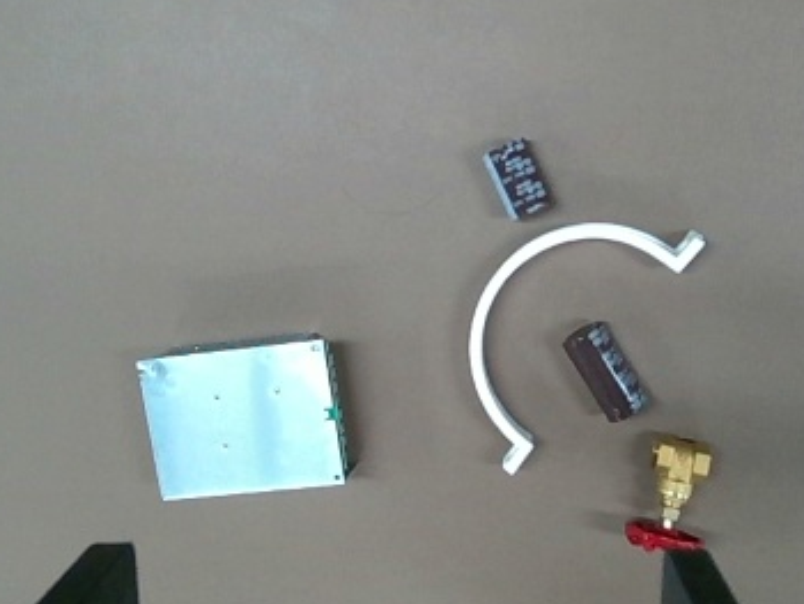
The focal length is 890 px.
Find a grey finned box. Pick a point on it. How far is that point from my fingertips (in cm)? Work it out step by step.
Where the fingertips would meet: at (399, 596), depth ≈ 16.4 cm
Grey finned box: at (242, 412), depth ≈ 59.2 cm
Forward = object depth - fingertip depth = 59.2 - 16.4 = 42.8 cm
Right of the fingertips ≈ -13.1 cm
Down from the fingertips ≈ 3.9 cm
Total distance = sqrt(forward^2 + right^2 + down^2) = sqrt(42.8^2 + (-13.1)^2 + 3.9^2) = 44.9 cm
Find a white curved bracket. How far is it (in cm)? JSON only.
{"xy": [681, 256], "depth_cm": 56.4}
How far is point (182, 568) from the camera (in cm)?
64.8
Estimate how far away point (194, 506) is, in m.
0.642
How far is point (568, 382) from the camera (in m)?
0.605
